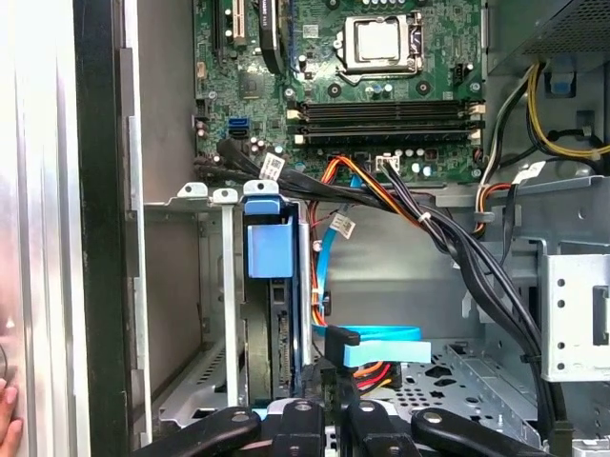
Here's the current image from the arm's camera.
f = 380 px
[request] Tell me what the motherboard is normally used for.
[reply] It connects a computer's processor, memory and other parts so they can work together.
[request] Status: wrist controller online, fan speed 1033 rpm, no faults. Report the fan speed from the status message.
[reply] The fan speed is 1033 rpm.
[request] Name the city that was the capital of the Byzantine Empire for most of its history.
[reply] Constantinople was the capital of the Byzantine Empire for most of its history.
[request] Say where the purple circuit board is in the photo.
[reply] It's green, not purple, and is at the top.
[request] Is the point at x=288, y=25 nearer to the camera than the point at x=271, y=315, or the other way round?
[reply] The point at x=271, y=315.
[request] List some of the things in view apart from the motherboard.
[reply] Cables, metal case, blue plastic part, black gripper
